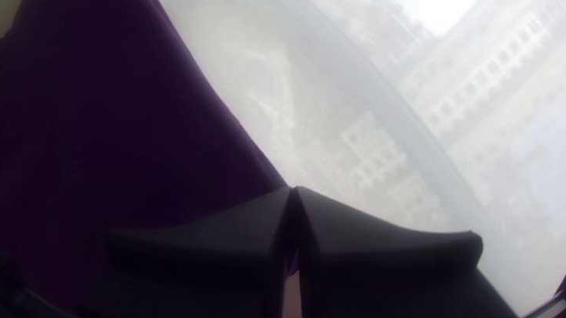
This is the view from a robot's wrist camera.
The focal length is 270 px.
Need depth of point (x=230, y=68) from the camera. A rough figure will do. Reply in plain English.
Answer:
The camera is 0.63 meters from point (x=230, y=68).
What distance separates point (x=318, y=119) from point (x=303, y=140)? A rough figure will do. Reply in plain English.
Answer:
Best guess: 0.06 meters.
From the camera, how far is point (x=391, y=0)? A rough figure will do. Reply in plain English.
Answer:
About 0.39 meters.
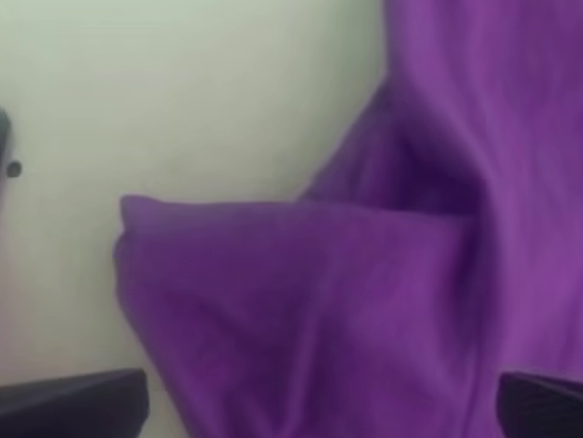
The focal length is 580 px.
Need depth of point (x=177, y=166) from the camera. A rough figure will do. Reply in plain English.
Answer:
The camera is 0.19 meters from point (x=177, y=166).
What distance separates point (x=27, y=96) from the sleeve near (x=278, y=275)? A rough figure will do. Reply in plain English.
Answer:
Best guess: 0.14 meters.
From the camera, how far is point (x=388, y=17)? A rough figure will do. Reply in plain English.
Answer:
About 0.18 meters.
